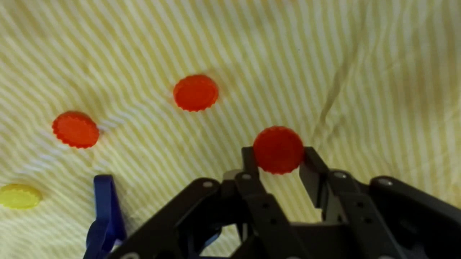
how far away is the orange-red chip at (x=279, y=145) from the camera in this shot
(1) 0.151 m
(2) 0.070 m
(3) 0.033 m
1
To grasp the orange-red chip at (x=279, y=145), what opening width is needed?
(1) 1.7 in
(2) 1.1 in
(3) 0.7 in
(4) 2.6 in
2
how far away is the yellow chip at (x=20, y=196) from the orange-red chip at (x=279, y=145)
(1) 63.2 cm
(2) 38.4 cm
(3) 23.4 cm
3
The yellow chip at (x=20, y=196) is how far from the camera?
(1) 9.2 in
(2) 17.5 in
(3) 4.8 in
1
